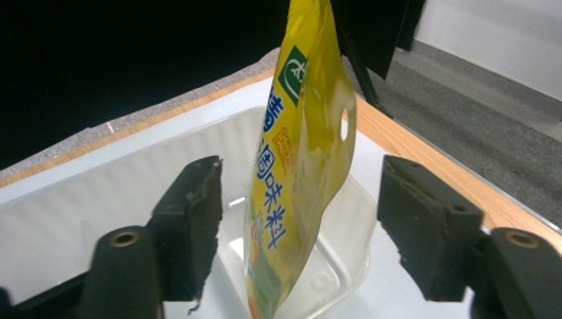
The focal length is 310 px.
The surface at 497,51 lies at roughly 4.5 feet from the camera.
Checking the surface at 113,150 against the surface at 121,119, the one with less depth is the surface at 113,150.
The estimated distance from the surface at 121,119 to the surface at 440,33 is 5.1 feet.
The range from the camera to the surface at 440,33 is 5.1 feet.
The camera is separated from the surface at 431,142 by 4.2 feet.
A string stretched from the surface at 411,181 to the surface at 252,106 would measure 1.1 feet.
